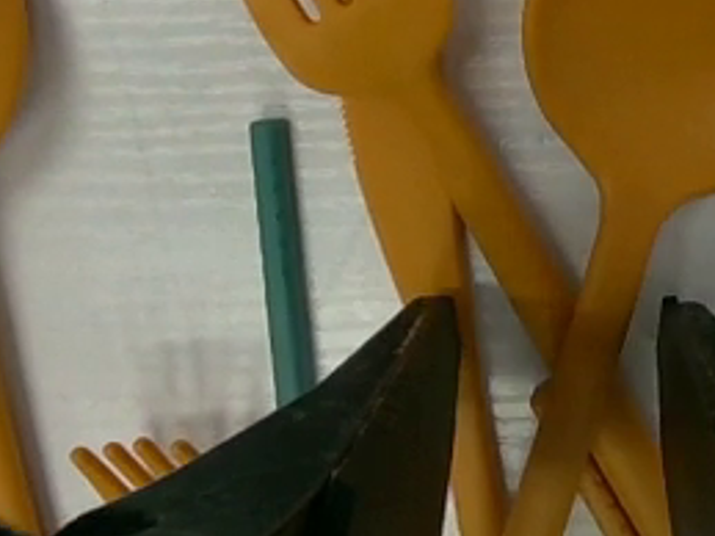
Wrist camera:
The distance from the camera to point (294, 308) is 16.0cm.
As far as I can tell, point (305, 1) is 13.9cm from the camera.
Measured from the camera, point (263, 128) is 15.1cm away.
The distance from the camera to point (31, 75) comes out to 15.9cm.
